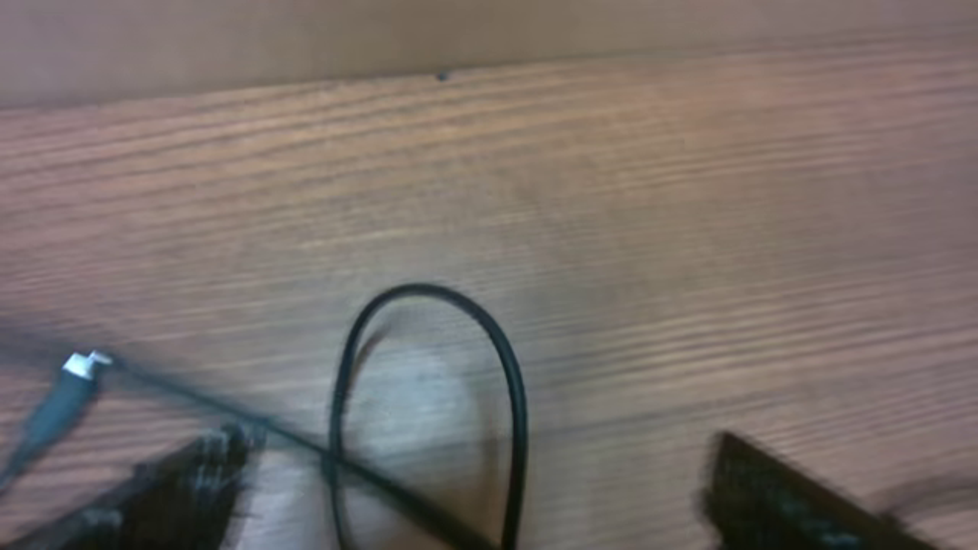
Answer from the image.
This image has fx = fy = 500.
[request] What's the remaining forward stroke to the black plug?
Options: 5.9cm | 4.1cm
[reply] 5.9cm
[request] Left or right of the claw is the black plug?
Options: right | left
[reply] left
